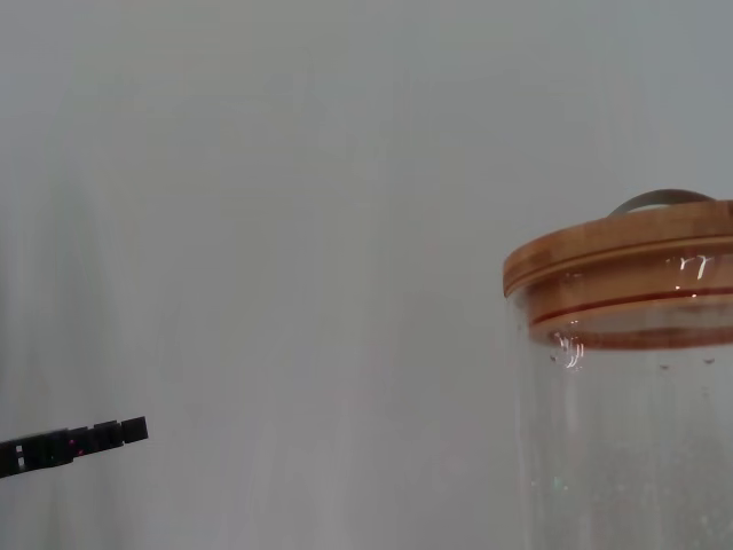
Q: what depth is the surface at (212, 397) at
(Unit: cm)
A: Approximately 44 cm.
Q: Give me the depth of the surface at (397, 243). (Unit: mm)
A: Approximately 424 mm.
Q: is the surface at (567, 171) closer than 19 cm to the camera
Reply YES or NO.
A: NO.
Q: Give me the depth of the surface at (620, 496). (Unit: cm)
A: Approximately 28 cm.
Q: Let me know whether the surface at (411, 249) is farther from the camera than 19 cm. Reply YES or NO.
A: YES.
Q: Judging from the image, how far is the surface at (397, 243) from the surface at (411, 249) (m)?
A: Approximately 0.01 m.
